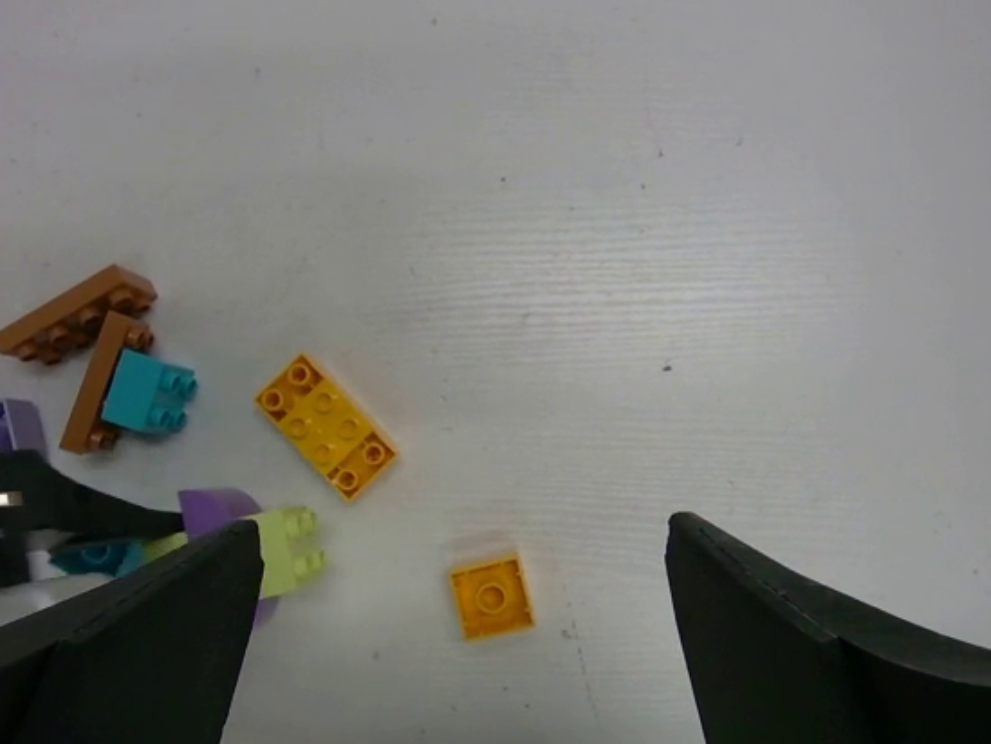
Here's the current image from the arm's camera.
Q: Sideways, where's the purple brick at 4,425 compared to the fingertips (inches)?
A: 8.4 inches left.
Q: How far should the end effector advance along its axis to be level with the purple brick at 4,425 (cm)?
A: 13.2 centimetres.
